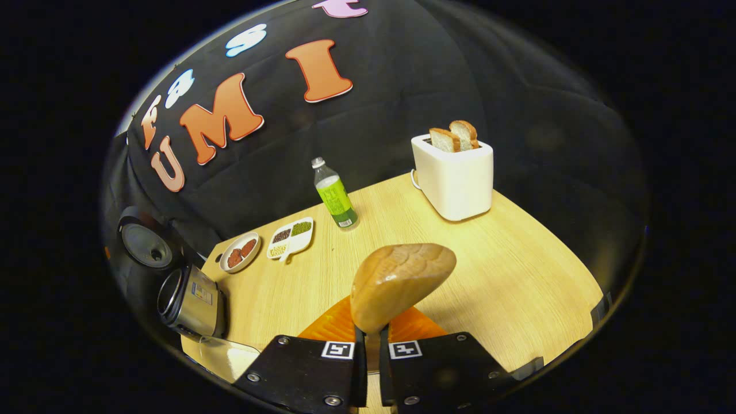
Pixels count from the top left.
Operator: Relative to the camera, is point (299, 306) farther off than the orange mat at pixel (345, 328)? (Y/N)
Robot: Y.
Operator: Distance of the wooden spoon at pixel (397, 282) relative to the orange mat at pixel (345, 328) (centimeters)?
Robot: About 5.5cm.
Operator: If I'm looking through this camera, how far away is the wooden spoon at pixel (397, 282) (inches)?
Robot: About 2.6in.
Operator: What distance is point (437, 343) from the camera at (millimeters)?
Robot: About 61mm.
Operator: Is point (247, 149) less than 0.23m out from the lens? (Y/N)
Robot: N.
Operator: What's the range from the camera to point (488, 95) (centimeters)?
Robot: About 43.3cm.
